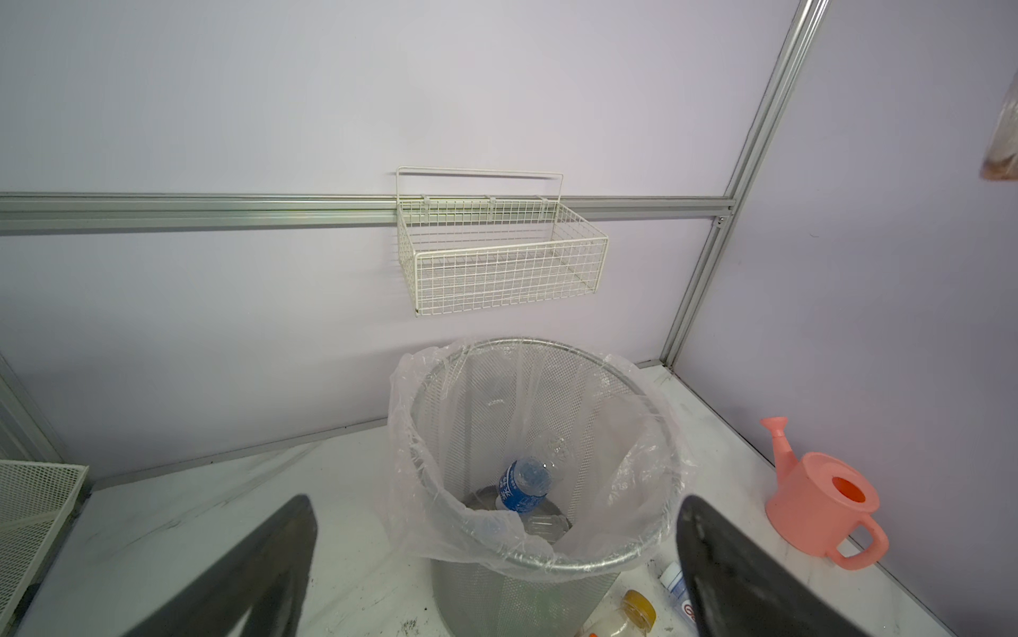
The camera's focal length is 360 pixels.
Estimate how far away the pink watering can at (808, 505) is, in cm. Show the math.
Actual span ≈ 14.6 cm
Edge pixels: (784, 538), (842, 461)
Span in the image = √((842 - 784)² + (538 - 461)²) = 96 px
Distance = focal length · actual span / span in the image = 360 · 14.6 / 96 = 54.8 cm
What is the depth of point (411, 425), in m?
0.324
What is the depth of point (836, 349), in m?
0.638
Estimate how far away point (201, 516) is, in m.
0.517
